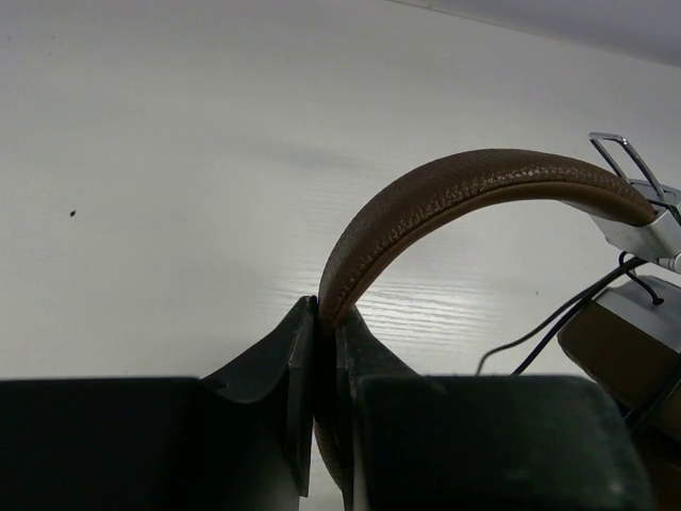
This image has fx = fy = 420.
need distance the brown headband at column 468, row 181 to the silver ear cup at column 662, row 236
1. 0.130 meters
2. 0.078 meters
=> 2
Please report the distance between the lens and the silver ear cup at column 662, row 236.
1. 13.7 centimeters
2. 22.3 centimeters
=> 1
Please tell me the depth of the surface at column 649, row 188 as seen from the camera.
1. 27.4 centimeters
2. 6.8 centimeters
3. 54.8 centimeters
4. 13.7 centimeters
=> 4
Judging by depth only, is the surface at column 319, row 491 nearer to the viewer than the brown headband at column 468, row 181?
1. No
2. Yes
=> 1
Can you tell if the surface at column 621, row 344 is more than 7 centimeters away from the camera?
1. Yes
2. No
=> 1
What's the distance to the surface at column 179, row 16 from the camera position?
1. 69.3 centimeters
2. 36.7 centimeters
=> 2
